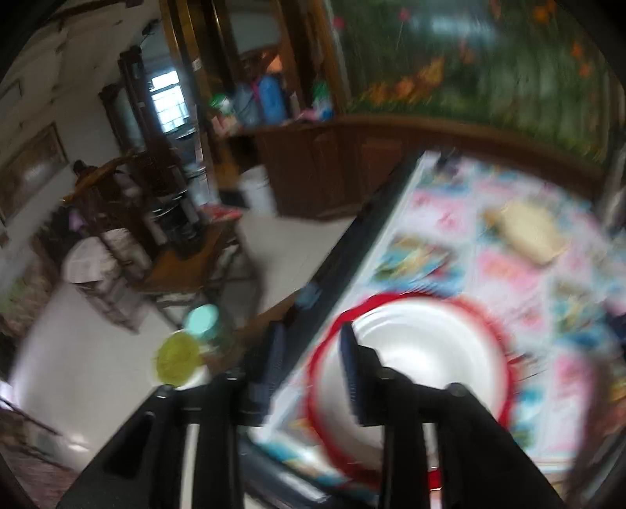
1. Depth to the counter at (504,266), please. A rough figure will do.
283 mm
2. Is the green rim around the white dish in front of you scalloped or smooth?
The rim is red, not green.
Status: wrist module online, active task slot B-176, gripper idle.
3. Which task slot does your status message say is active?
The active task slot is B-176.
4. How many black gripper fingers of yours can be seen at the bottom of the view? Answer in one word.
Two
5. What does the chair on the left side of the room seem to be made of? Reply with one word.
Wood
